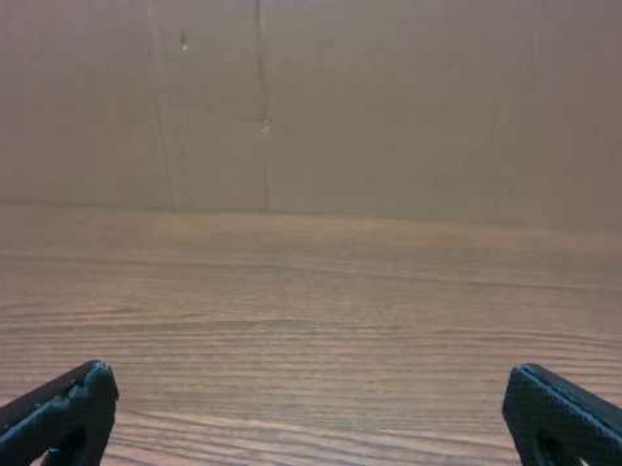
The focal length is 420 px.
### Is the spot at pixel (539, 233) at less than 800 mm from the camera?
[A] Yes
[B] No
A

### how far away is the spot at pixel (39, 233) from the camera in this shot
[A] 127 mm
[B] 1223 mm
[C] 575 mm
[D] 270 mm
C

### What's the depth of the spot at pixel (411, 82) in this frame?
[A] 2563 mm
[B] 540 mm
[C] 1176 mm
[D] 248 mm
B

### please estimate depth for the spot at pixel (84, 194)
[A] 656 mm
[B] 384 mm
A

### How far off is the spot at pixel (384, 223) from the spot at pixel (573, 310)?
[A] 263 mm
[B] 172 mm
A

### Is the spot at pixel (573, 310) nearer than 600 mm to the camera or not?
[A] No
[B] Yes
B

